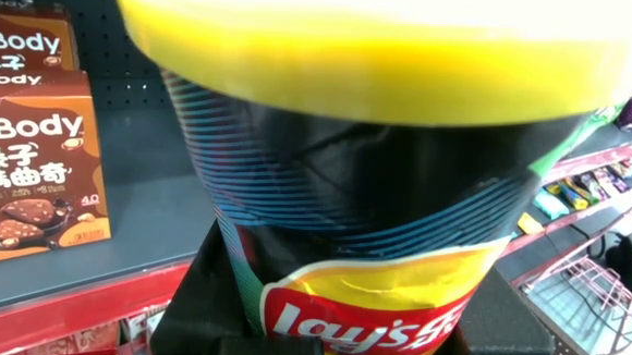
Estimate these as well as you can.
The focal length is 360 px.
What is the true 3D distance from the surface at (630, 352) to the surface at (7, 307)? No need to be exact.
Answer:
Around 2084 mm.
How long would a straight line from the surface at (144, 206) to the surface at (86, 274) be? No need to be exact.
Answer:
Around 98 mm.
From where this photo was taken, how far away is the surface at (456, 346)? No need to be exact.
Answer:
Around 76 mm.
Tell me how far into the scene the surface at (7, 307) sits, measured from the camera. No need to be exact.
Answer:
Around 288 mm.
Between the surface at (144, 206) and the surface at (630, 352), what's closest to the camera?
Answer:
The surface at (144, 206).
Looking at this photo, what's the depth of the surface at (60, 230)? No need to be exact.
Answer:
Around 321 mm.
Estimate, in the real 3D scene, the distance from the surface at (2, 215) to the surface at (456, 346). No need to be exact.
Answer:
Around 355 mm.
